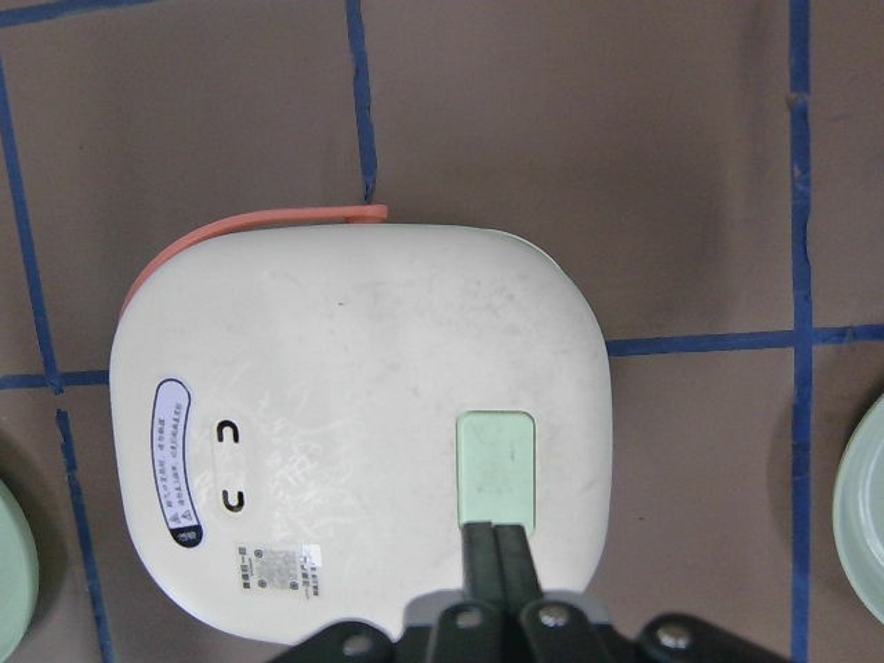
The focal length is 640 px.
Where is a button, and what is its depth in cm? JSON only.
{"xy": [496, 468], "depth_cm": 21.4}
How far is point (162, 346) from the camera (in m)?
0.227
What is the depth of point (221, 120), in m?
0.399
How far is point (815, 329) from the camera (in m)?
0.366
